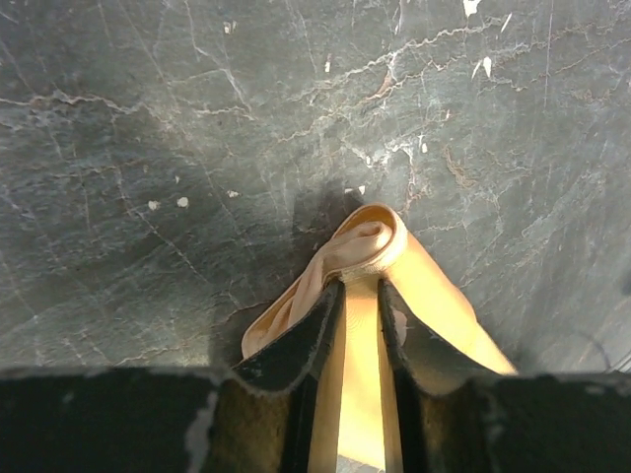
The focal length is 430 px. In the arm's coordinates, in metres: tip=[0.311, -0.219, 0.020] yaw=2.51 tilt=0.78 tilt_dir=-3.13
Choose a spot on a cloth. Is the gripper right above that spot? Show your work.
Cloth: at (371, 251)
Where the gripper would land: (359, 290)
Error right in the image: about -0.001 m
Error up in the image: about 0.019 m
Image right, in the arm's axes = (cos(yaw), sin(yaw)) = (cos(2.51), sin(2.51)) = (-0.807, 0.590)
Image up, in the arm's axes = (-sin(yaw), cos(yaw)) = (-0.590, -0.807)
Move = error right * image right + error up * image up = -0.001 * (-0.807, 0.590) + 0.019 * (-0.590, -0.807) = (-0.010, -0.016) m
New position = tip + move = (0.311, -0.219) + (-0.010, -0.016) = (0.301, -0.235) m
Distance to move = sqrt((-0.010)^2 + (-0.016)^2) = 0.019 m
Lined up (within 0.02 m)? 0.019 < 0.02, so yes
